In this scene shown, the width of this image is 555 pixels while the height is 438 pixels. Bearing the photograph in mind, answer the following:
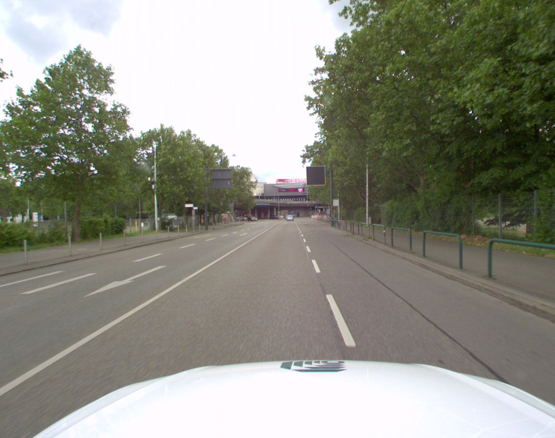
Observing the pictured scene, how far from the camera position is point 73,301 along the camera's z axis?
7.99 meters

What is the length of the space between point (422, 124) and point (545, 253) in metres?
8.52

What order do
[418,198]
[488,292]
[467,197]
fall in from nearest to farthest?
[488,292] → [467,197] → [418,198]

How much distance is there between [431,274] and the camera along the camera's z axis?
9.68 metres

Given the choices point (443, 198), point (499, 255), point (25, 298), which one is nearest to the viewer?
point (25, 298)

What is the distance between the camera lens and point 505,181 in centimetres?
1552

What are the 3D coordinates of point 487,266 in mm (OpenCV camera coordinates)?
(5529, 1226, 9851)

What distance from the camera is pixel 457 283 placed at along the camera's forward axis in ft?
27.1

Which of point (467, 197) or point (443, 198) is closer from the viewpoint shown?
point (467, 197)

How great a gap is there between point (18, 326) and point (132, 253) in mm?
13662

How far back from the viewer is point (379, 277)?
941cm

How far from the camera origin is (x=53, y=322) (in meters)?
6.29

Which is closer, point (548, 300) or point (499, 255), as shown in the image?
point (548, 300)

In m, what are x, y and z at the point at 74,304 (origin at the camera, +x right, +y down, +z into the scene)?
(-3.69, 1.56, 7.56)

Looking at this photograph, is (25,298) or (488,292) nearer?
(488,292)

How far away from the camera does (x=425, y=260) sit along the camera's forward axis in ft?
38.9

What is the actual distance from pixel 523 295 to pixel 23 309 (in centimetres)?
876

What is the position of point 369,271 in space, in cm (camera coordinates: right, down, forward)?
(252, 139, 1035)

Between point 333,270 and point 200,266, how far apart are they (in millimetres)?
4476

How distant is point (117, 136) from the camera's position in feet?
82.8

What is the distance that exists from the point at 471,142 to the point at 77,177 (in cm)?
2459

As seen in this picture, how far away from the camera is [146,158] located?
45526 millimetres

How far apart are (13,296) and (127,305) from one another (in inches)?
134
